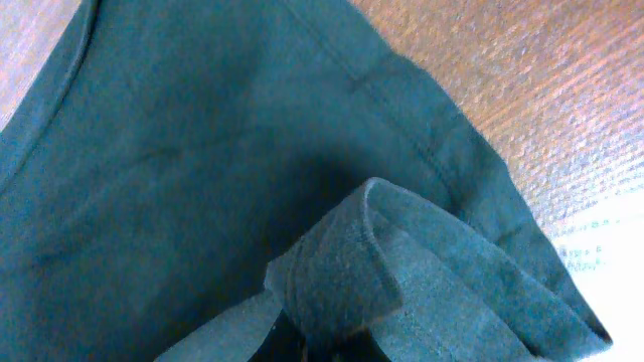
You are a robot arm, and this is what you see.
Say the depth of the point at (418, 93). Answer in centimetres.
The point at (418, 93) sits about 14.9 cm away.

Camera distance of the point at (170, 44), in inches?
I'd estimate 7.9 in.

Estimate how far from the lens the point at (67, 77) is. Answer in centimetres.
Roughly 23.7 cm from the viewpoint.

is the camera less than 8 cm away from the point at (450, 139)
No.

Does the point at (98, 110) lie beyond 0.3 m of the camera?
No.

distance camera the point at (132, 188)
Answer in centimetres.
Estimated at 21.3 cm.

